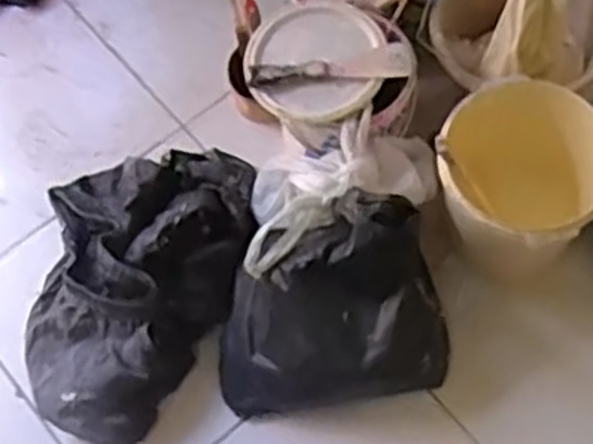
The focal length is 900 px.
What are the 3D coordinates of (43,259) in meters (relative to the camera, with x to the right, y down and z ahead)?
(-0.338, 0.051, 1.222)

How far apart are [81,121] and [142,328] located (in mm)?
387

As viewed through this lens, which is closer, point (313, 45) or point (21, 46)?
point (313, 45)

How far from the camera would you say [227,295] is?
3.847 feet

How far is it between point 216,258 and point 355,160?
0.226 meters

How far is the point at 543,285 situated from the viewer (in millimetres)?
1149

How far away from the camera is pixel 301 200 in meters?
1.084

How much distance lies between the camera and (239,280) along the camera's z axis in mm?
1139

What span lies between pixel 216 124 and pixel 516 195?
0.446 m

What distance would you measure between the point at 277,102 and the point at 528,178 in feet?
1.079

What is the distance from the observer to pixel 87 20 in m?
1.419

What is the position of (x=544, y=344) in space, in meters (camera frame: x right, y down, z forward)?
(0.318, 0.157, 1.135)

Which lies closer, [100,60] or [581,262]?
[581,262]

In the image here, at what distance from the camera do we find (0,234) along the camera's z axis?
1332 mm

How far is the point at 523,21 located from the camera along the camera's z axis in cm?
115.3

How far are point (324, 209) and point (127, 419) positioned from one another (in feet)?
1.175

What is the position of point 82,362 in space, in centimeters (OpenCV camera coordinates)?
(-26.6, 17.5, 112.7)

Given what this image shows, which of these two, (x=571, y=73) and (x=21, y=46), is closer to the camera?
(x=571, y=73)

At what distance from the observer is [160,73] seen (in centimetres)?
138.6

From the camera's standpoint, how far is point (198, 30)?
144.4 centimetres

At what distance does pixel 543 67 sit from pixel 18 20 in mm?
793
